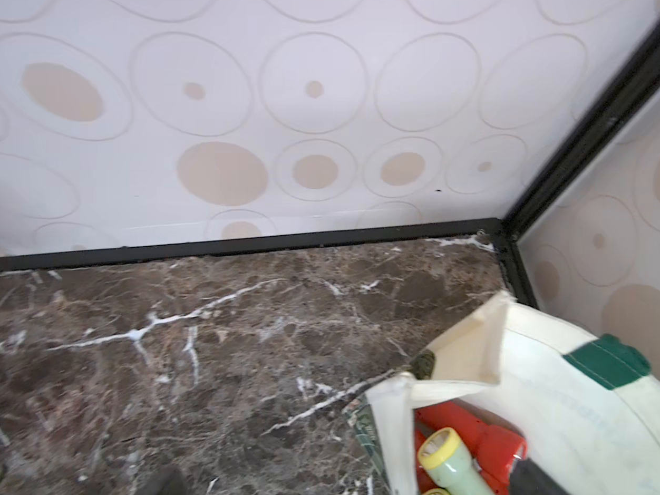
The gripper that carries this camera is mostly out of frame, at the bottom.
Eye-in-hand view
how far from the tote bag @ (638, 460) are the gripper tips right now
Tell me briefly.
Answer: Around 11.0 inches, I'd say.
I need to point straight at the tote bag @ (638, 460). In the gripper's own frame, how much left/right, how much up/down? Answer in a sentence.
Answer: It's 8.4 inches right and 5.4 inches down in the gripper's frame.
